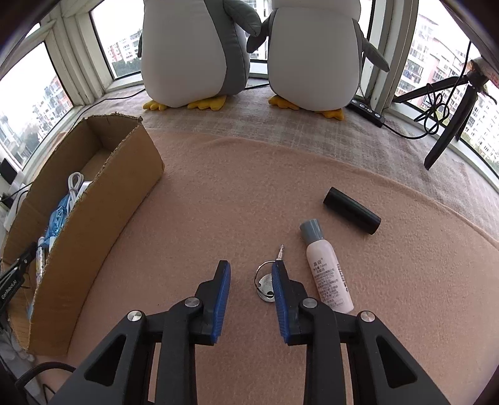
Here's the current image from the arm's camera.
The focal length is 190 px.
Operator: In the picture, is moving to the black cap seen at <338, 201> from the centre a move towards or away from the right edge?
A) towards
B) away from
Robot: A
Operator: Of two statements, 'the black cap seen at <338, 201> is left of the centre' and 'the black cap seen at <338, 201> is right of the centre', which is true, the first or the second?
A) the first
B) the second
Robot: B
